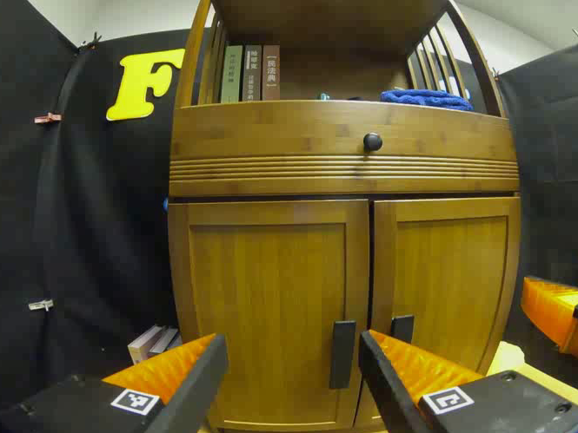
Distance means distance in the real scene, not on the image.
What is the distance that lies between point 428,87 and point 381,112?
17.67 inches

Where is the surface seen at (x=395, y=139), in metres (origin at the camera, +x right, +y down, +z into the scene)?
(0.153, -0.125, 0.366)

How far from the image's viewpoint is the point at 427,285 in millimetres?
362

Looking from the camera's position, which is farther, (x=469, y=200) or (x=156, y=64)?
(x=156, y=64)

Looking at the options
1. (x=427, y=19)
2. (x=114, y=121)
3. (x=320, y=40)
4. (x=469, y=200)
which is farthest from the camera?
(x=114, y=121)

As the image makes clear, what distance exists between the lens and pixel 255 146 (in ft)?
1.213

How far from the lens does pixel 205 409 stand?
0.097 meters

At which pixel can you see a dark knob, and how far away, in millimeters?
(373,141), 347 millimeters

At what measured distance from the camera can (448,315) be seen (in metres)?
0.362

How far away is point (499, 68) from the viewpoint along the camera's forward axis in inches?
39.91

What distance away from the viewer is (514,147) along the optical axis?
0.353m

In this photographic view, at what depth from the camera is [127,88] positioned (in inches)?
30.49

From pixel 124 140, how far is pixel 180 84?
0.541 meters

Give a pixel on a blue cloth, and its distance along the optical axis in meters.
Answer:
[426,99], 0.441 meters

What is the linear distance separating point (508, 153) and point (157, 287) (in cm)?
99.6

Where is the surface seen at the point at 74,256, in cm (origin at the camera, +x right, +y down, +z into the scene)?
(-74.3, 16.8, 74.5)

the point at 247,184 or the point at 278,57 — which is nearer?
the point at 247,184

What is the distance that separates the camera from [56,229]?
72.1cm

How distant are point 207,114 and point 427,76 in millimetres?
652
